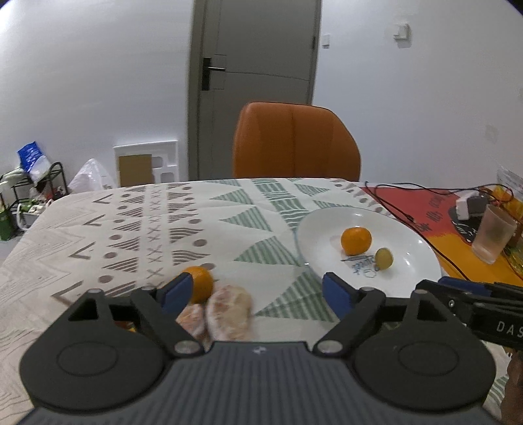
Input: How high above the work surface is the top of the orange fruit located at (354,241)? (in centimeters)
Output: 4.0 centimetres
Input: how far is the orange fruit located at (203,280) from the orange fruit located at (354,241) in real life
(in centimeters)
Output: 19.0 centimetres
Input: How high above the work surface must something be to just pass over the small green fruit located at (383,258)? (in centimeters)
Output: 2.7 centimetres
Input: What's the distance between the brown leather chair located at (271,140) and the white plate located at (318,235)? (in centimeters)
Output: 48.0 centimetres
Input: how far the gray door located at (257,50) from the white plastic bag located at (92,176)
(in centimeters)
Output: 133.6 centimetres
